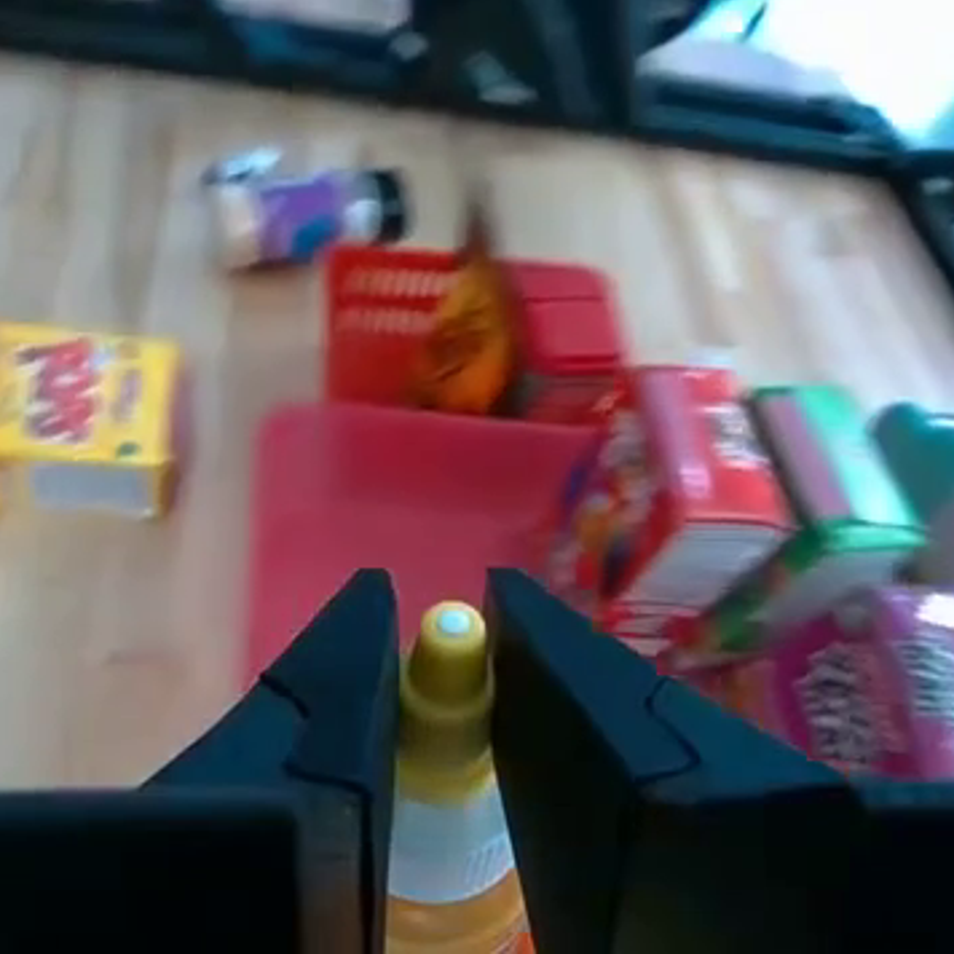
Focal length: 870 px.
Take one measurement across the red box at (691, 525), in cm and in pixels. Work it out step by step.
Physical size ≈ 7.4 cm
Edge pixels: (599, 441), (743, 572)
Apparent size = √((743 - 599)² + (572 - 441)²) = 195 px
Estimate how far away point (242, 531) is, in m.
0.398
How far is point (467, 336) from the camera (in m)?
0.401
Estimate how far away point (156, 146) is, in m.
0.550
